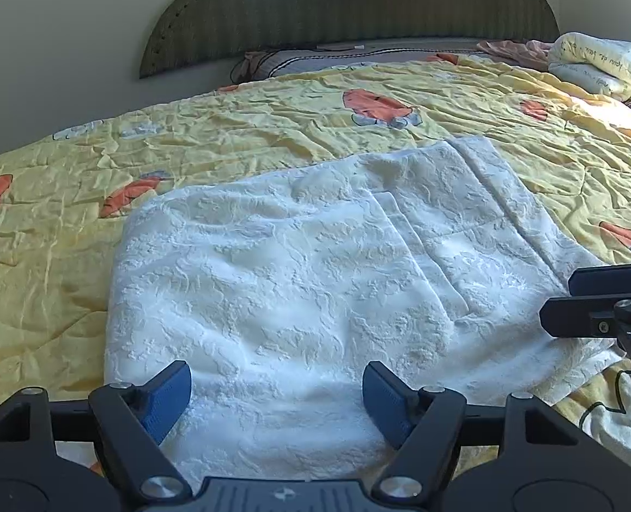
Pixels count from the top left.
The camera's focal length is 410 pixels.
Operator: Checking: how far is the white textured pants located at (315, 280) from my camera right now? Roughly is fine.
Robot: 205 millimetres
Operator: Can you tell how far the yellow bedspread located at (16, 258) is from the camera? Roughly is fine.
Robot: 293 millimetres
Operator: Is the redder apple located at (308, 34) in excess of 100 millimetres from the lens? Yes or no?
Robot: I can't tell, because I don't see any redder apple.
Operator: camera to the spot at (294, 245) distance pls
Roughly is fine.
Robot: 225 millimetres
